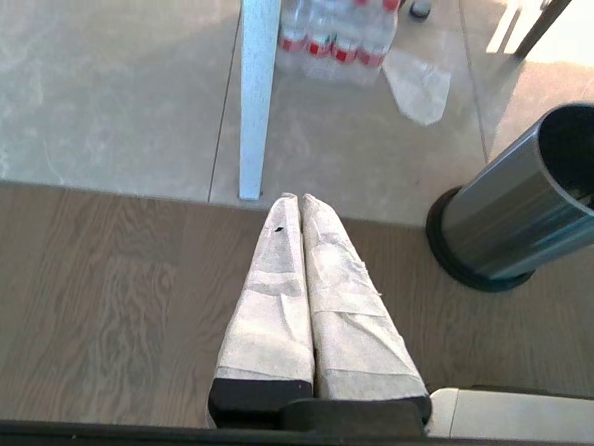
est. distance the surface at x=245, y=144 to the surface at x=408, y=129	473 mm
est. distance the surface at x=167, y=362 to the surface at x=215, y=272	181 mm
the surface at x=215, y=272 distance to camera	763 mm
